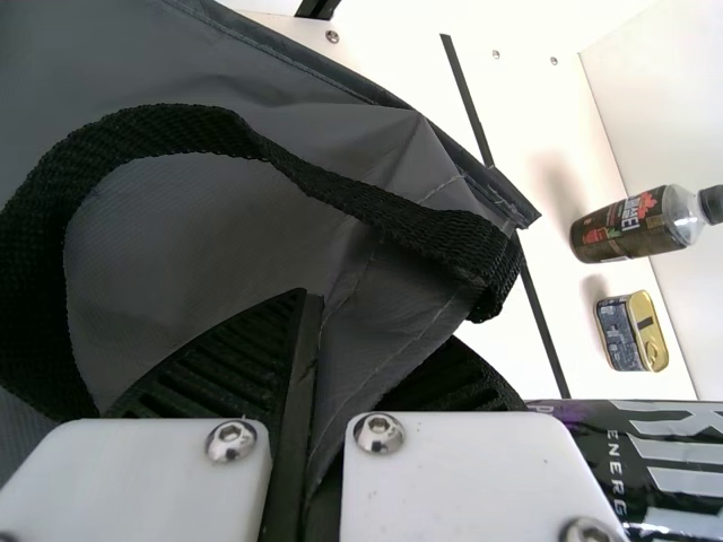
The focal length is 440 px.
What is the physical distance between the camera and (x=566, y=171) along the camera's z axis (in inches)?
23.67

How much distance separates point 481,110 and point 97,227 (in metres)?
0.445

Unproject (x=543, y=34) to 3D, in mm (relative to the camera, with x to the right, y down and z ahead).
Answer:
(255, -321, 610)

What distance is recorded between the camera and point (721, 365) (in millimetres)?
613

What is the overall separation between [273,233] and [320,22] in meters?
0.263

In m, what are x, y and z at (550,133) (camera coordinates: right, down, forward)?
(0.260, -0.179, 0.602)

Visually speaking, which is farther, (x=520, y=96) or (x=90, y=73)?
(x=520, y=96)

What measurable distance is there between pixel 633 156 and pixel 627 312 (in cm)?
28.0

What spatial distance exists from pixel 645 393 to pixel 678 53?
46.6cm

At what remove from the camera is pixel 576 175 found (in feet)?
2.010

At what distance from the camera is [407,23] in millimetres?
487

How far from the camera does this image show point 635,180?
26.06 inches

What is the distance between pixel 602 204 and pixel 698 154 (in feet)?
0.445

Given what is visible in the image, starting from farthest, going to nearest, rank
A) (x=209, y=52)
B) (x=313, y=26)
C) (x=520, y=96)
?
(x=520, y=96), (x=313, y=26), (x=209, y=52)

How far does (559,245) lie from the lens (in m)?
0.554

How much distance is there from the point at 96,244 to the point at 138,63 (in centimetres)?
14.4

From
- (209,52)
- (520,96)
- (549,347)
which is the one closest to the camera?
(209,52)

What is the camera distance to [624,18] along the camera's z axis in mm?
635

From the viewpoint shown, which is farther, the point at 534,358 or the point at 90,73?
the point at 534,358

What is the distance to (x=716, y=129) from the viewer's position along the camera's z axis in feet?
1.895

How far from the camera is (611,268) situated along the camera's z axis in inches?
23.81

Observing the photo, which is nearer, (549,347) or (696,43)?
(549,347)

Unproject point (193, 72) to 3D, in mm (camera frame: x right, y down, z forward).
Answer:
(-120, -137, 313)
